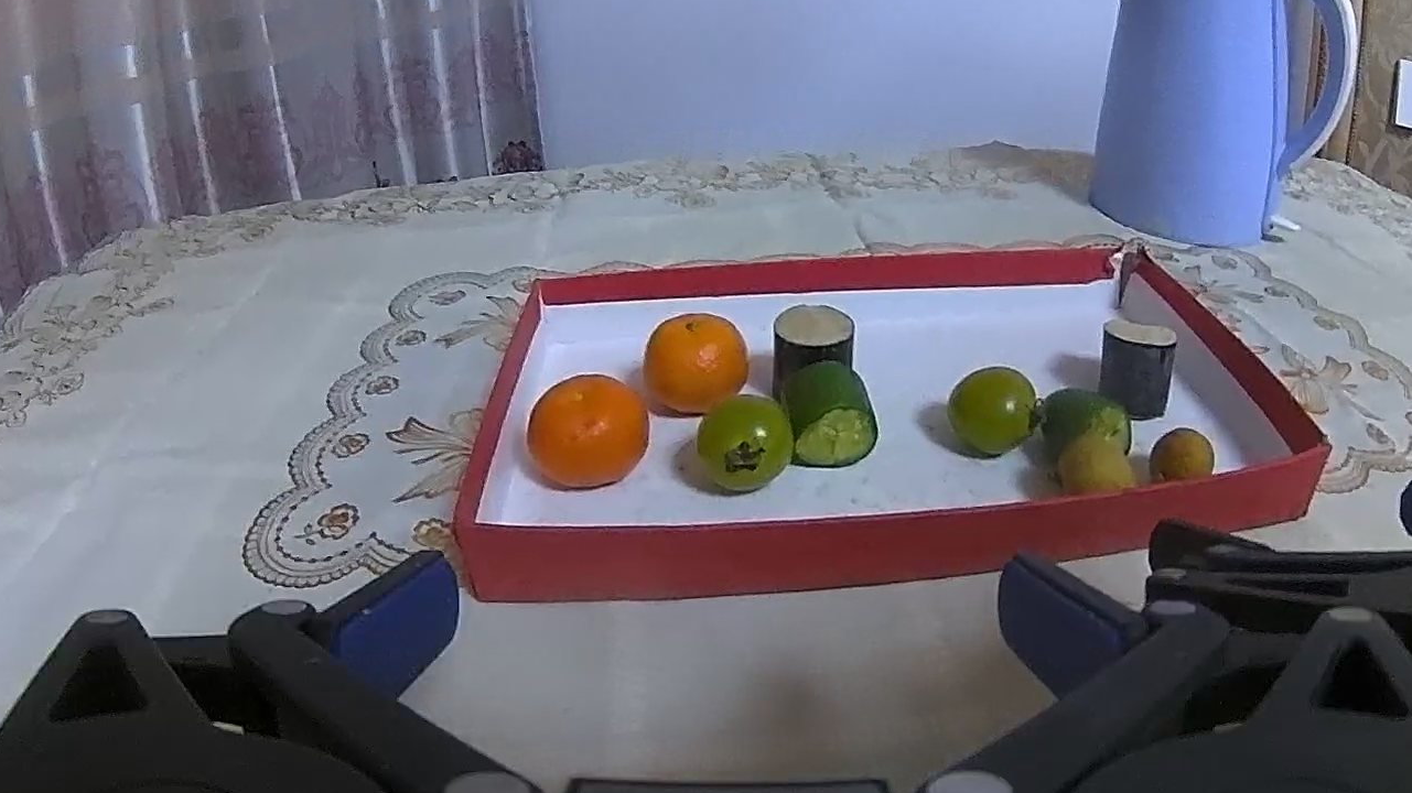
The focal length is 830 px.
[request] From the camera's view, which side of the orange seen at (590, 423) should I push, left or right, to slide it toward the blue electric kettle?
[reply] left
[request] Which direction, left or right as seen in the image, should the orange seen at (590, 423) be nudged to get it farther from the blue electric kettle?
[reply] left
[request] Suppose you stand behind the camera facing the same way. Which shoulder, right or left, is the cream patterned cloth seen at (235, 409) farther from?
[reply] right
[request] Taking min over x of the image's centre point and the cream patterned cloth seen at (235, 409), which would be picked, the object or the centre?
[reply] the object
[request] In a depth map coloured red for near and blue for far, would the blue electric kettle be redder than the orange seen at (590, 423)?
[reply] no
[request] Suppose the length of the blue electric kettle minus the length of the orange seen at (590, 423) came out above zero. Must something have gone wrong?
[reply] no
